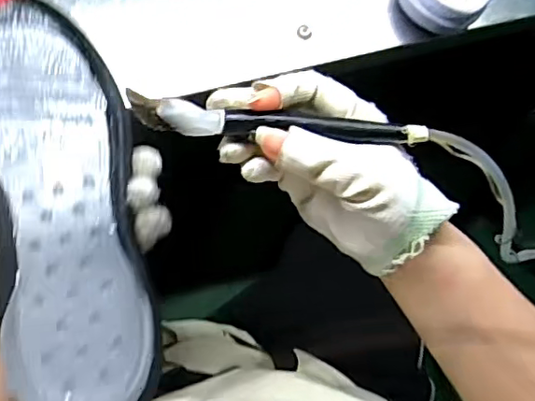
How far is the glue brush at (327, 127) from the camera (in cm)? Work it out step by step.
Edges: (130, 104), (423, 142)
Actual size parallel to the image plane ≈ 15.9 cm
Apparent size = sqrt((423 - 130)^2 + (142 - 104)^2) = 295 px
Focal length ≈ 570 px
Depth = focal length * actual size / apparent size = 570 * 15.9 / 295 = 30.7 cm
